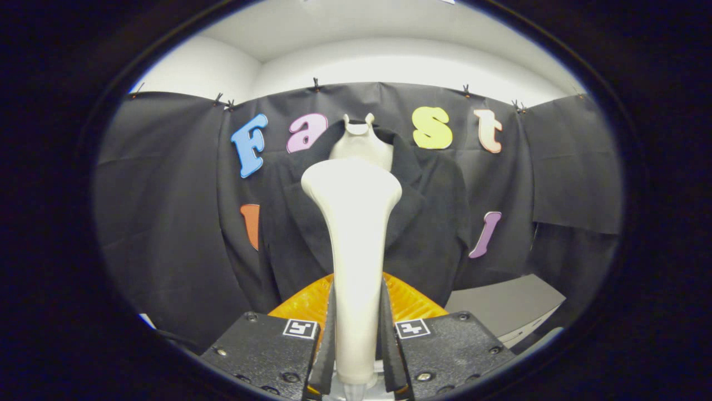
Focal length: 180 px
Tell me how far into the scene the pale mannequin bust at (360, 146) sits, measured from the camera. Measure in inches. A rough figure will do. 13 inches.
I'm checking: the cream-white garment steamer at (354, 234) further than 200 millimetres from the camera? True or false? False.
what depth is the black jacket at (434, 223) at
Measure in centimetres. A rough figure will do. 30 centimetres.
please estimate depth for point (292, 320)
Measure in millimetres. 66 millimetres.
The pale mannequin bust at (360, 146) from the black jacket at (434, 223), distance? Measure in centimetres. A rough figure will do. 21 centimetres.
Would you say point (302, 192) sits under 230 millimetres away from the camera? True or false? False.
